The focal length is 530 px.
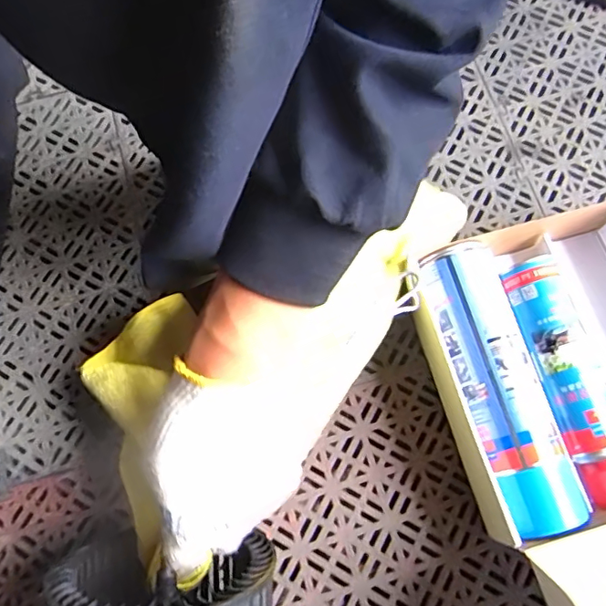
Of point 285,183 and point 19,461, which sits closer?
point 285,183

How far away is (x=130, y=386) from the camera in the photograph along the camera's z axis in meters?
0.403

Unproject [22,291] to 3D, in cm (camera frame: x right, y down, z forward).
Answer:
(-27.9, -1.2, 53.7)

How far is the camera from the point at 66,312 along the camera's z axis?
530 millimetres

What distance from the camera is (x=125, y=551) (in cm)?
46.2

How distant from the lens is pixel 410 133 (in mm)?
244

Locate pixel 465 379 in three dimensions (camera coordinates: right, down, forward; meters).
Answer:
(0.134, 0.063, 0.430)

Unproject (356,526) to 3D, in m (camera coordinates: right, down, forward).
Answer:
(0.046, 0.192, 0.453)

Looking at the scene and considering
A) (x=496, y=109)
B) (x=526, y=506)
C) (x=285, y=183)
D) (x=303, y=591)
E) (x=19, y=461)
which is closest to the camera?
(x=285, y=183)

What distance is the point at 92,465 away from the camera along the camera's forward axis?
1.585 feet

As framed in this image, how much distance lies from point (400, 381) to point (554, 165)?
280 mm

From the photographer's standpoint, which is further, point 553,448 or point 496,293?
point 496,293

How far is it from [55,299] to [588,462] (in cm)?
50.9

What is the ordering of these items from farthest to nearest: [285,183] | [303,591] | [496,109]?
[496,109] → [303,591] → [285,183]

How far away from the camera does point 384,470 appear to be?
1.527 ft

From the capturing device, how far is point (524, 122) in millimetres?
555

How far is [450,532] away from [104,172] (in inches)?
19.33

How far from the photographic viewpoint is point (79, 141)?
0.582 m

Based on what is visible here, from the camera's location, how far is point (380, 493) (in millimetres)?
460

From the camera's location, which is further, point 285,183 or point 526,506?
point 526,506

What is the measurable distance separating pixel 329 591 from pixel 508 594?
147mm

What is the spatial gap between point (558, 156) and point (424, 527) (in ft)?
1.288

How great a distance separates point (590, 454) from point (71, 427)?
0.453 m
